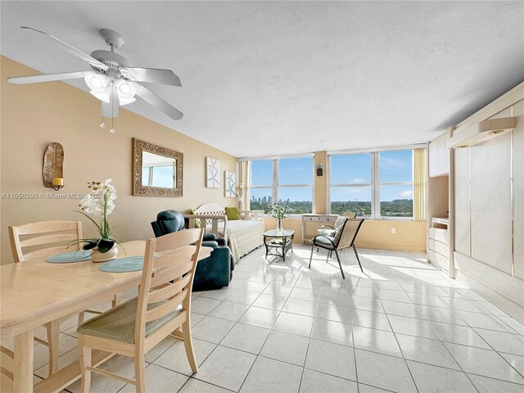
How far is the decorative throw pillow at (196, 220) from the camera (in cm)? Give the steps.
Opposite edges: (190, 209), (198, 227)
True size ≈ 36.5 cm
Size in the image = sqrt((198 - 190)^2 + (227 - 209)^2) = 20 px
Focal length ≈ 220 px
Distance = focal length * true size / size in the image = 220 * 36.5 / 20 = 401.5 cm
